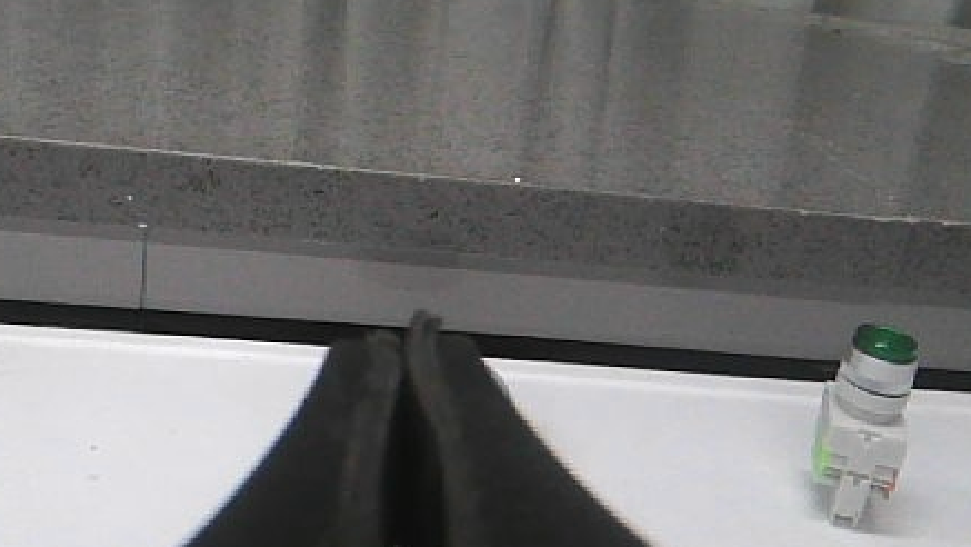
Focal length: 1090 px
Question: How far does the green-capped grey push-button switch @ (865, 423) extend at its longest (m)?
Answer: That's around 0.084 m.

